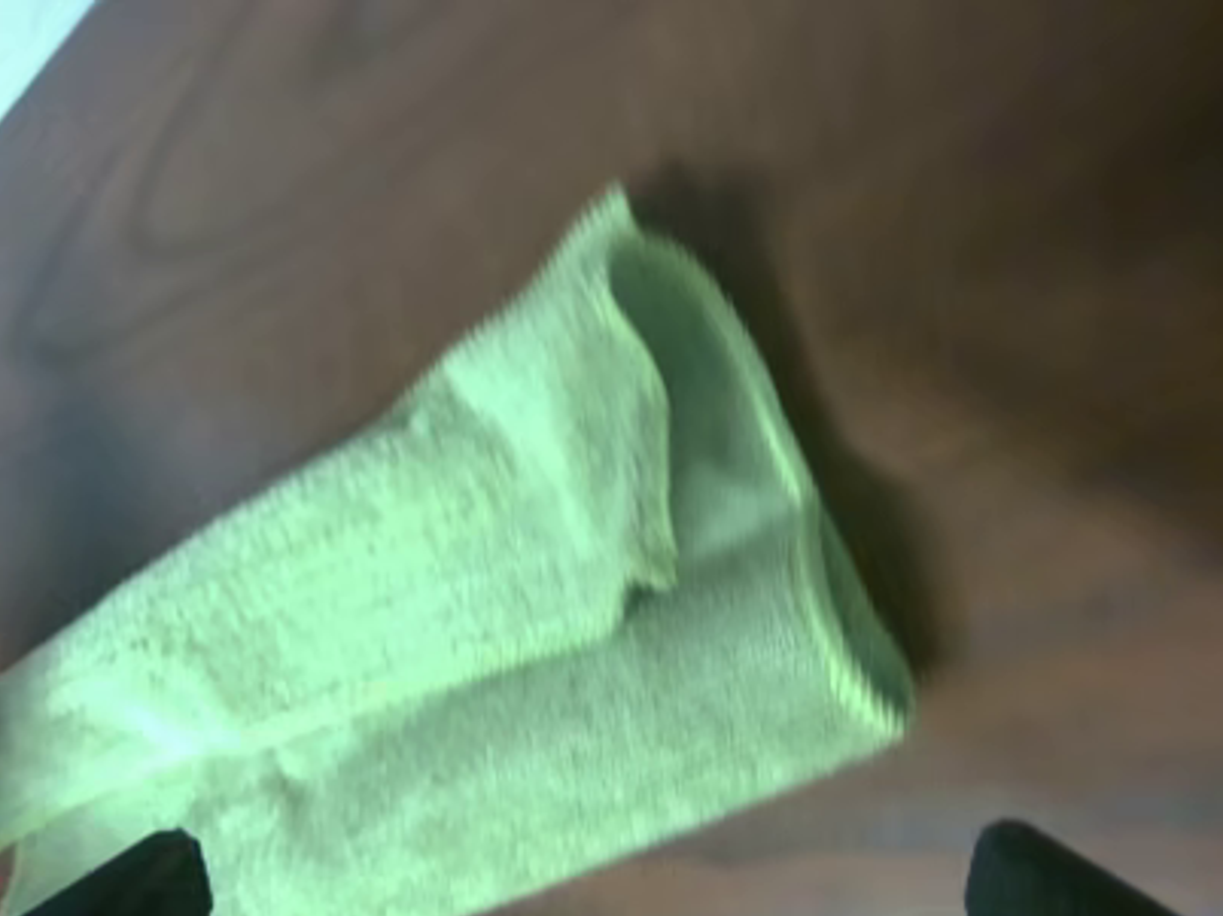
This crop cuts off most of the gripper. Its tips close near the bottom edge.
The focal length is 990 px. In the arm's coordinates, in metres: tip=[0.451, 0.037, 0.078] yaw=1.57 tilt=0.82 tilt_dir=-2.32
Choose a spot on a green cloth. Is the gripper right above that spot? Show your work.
Green cloth: at (515, 643)
Where the gripper would land: (898, 798)
Error right in the picture ~ -0.072 m
Error up in the picture ~ 0.025 m
Picture right, in the arm's axes = (cos(yaw), sin(yaw)) = (cos(1.57), sin(1.57)) = (0.001, 1.000)
Picture up, in the arm's axes = (-sin(yaw), cos(yaw)) = (-1.000, 0.001)
Move = error right * picture right + error up * picture up = -0.072 * (0.001, 1.000) + 0.025 * (-1.000, 0.001) = (-0.025, -0.072) m
Target = tip + move = (0.451, 0.037) + (-0.025, -0.072) = (0.426, -0.035) m
Distance to move = sqrt((-0.025)**2 + (-0.072)**2) = 0.076 m
Lined up (within 0.02 m)? 0.076 >= 0.02, so no
